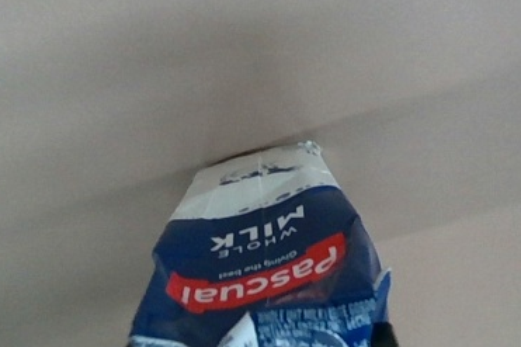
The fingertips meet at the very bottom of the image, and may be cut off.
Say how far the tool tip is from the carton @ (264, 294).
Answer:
About 21mm.
